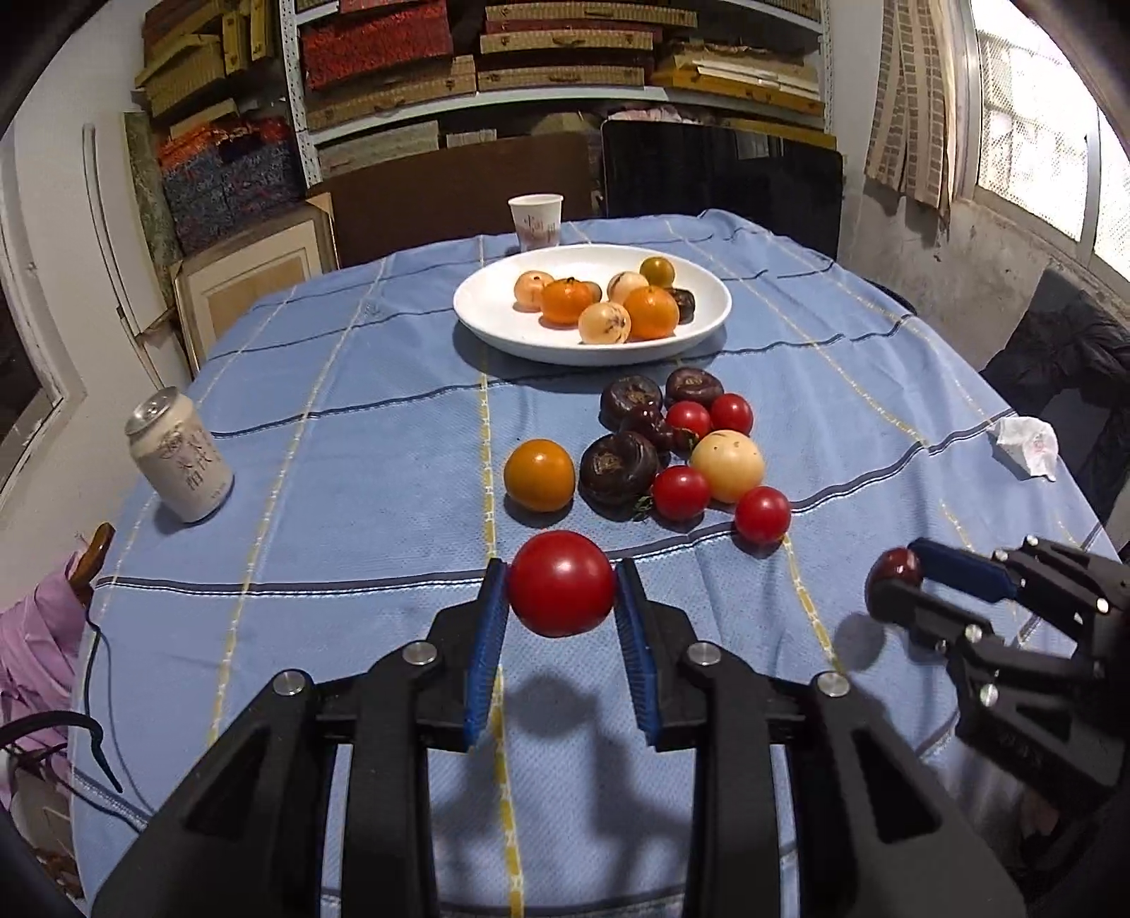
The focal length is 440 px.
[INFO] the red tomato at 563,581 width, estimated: 1.1 inches
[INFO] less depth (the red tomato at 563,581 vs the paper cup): The red tomato
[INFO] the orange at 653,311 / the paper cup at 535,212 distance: 10.9 inches
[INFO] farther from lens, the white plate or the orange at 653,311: The white plate
